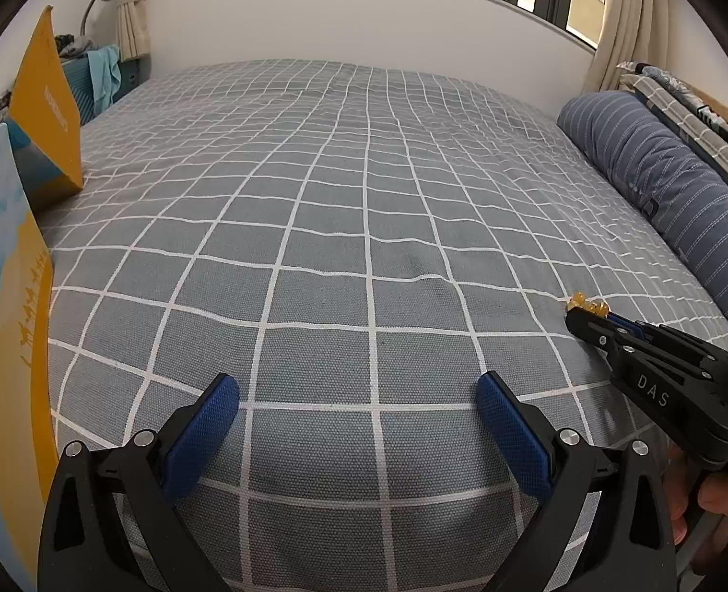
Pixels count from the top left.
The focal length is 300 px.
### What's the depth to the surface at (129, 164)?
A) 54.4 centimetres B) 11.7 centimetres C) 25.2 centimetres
C)

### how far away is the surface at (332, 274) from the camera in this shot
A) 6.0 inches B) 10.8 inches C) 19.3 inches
A)

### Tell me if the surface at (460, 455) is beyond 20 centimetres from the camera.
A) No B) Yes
A)

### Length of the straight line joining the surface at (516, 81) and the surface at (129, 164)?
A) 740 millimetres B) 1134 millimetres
B)

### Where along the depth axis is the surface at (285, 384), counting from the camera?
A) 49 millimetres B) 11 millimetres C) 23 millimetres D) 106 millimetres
D)

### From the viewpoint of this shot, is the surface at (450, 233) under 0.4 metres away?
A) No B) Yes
B)

